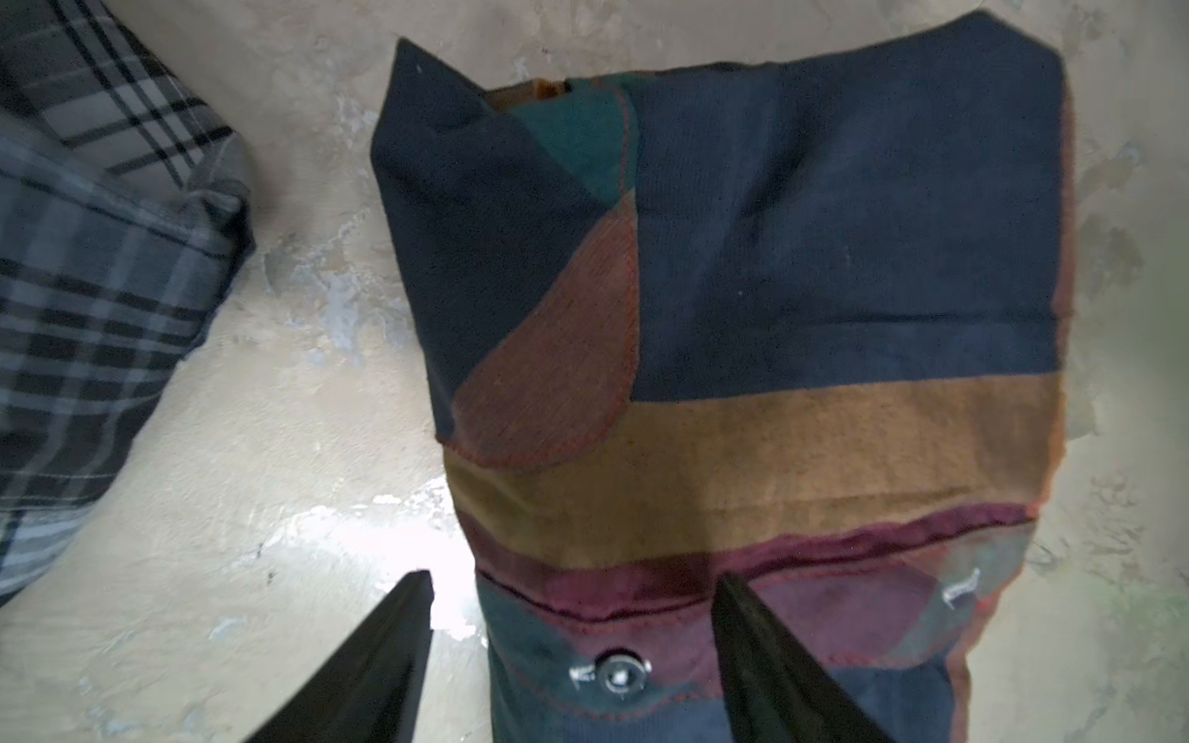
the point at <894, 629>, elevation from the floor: 8.4 centimetres
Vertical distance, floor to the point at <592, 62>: 0.0 centimetres
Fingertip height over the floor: 7.7 centimetres
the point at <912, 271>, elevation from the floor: 7.0 centimetres
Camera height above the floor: 15.9 centimetres
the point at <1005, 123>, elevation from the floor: 7.3 centimetres
